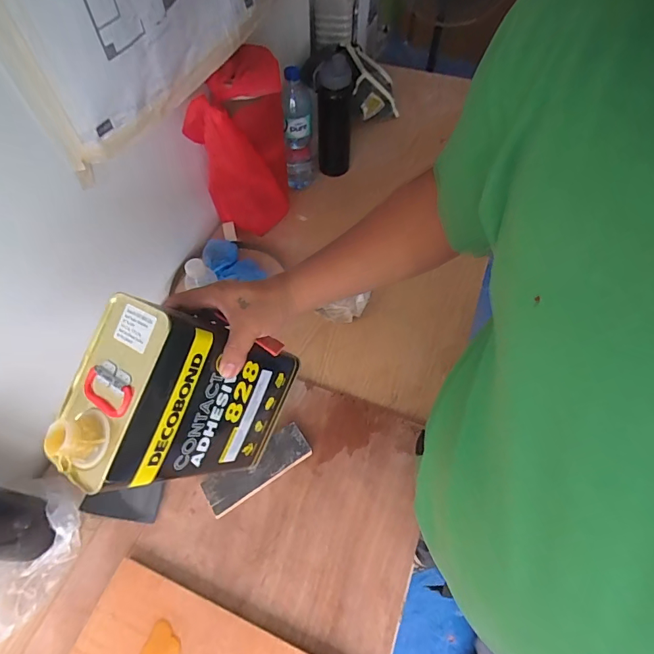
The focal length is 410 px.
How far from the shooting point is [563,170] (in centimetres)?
20.1

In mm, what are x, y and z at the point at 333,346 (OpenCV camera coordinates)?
(11, 37, 805)

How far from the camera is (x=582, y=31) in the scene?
194mm

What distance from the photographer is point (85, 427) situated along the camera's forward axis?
359 mm

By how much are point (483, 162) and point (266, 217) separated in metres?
0.713

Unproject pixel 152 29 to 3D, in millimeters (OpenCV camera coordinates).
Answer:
(-236, -401, 544)

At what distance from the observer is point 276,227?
0.954 m

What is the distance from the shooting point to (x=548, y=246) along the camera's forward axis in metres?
0.211

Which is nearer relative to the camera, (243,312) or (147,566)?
(243,312)

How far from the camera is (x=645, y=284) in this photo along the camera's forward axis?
17.4cm

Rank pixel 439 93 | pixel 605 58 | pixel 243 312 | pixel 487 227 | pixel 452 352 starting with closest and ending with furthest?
pixel 605 58 → pixel 487 227 → pixel 243 312 → pixel 452 352 → pixel 439 93

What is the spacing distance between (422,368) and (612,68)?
64.4cm

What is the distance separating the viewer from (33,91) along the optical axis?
1.558ft

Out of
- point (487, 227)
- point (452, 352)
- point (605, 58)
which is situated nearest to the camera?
point (605, 58)

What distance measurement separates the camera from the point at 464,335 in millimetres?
818

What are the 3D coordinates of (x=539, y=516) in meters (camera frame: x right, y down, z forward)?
(0.117, 0.104, 0.235)

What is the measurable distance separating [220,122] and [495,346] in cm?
55.8

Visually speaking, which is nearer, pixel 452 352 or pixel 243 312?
pixel 243 312

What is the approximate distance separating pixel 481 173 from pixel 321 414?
21.03 inches

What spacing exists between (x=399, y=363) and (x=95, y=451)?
0.553 metres

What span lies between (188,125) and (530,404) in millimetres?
627

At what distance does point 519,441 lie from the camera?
24.2cm

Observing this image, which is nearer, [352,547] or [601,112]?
[601,112]
